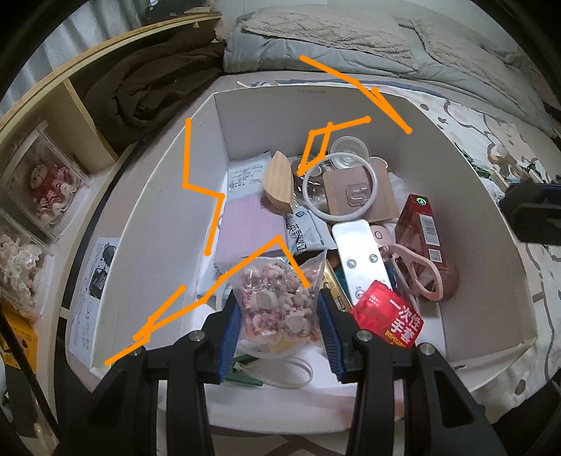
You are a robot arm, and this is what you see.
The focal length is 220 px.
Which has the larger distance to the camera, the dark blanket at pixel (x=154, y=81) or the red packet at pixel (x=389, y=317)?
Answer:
That's the dark blanket.
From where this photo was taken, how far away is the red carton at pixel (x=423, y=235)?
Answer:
The depth is 15.6cm.
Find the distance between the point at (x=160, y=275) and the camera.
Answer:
About 14.2cm.
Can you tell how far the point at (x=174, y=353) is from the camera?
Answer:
It's roughly 6.5cm from the lens.
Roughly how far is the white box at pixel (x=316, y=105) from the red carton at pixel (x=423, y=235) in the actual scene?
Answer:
Approximately 20.2cm.
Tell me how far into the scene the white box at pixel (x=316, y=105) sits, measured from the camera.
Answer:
23.6cm or so.
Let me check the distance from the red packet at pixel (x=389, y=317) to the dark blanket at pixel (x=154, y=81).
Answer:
Around 56.9cm, point to point.
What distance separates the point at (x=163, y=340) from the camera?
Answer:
Somewhere near 13.6cm.
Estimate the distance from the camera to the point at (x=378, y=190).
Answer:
Roughly 20.5cm.
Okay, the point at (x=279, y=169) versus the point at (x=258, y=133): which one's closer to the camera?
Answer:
Pretty sure it's the point at (x=279, y=169).
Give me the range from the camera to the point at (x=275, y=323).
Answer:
Its depth is about 11.4cm.
